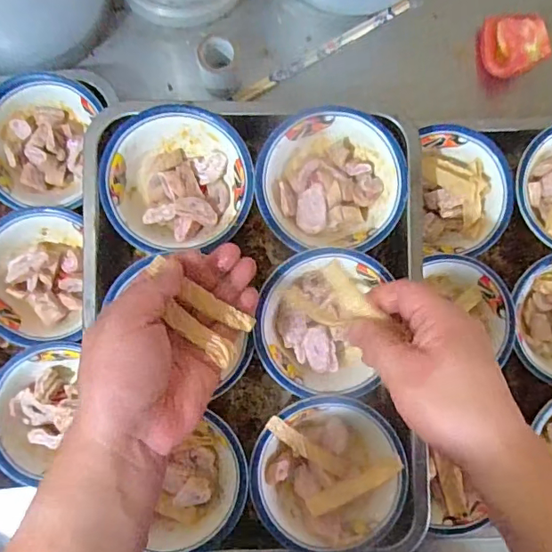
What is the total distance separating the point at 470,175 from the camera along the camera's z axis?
0.468m

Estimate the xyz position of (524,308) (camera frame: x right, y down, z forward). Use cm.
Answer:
(24.6, 3.2, 49.4)

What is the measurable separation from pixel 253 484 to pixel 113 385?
17.7cm

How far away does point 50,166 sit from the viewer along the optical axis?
479mm

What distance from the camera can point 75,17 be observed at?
49.2 cm

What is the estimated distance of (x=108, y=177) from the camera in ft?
1.397

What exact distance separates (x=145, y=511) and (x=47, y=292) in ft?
0.848

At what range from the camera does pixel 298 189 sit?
0.456 meters

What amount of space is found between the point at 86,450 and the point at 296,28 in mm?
443

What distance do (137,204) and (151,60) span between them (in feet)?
0.572

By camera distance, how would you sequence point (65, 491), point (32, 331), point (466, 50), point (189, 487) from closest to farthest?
point (65, 491) → point (189, 487) → point (32, 331) → point (466, 50)

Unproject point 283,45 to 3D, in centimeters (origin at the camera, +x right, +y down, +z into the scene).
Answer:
(0.8, -24.0, 52.1)

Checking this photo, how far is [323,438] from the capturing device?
444 millimetres

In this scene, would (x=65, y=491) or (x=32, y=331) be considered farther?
(x=32, y=331)

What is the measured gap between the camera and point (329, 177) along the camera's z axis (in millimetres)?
446

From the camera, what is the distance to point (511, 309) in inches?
18.15

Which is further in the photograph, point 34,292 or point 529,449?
point 34,292

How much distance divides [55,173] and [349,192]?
281 millimetres

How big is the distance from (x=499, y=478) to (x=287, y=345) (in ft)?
0.670

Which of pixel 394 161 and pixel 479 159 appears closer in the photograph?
pixel 394 161

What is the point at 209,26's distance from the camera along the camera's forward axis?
51.6cm

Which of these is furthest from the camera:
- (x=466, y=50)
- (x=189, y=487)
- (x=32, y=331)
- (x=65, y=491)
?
(x=466, y=50)

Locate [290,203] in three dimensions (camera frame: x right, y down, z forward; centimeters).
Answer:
(1.3, -6.5, 44.9)
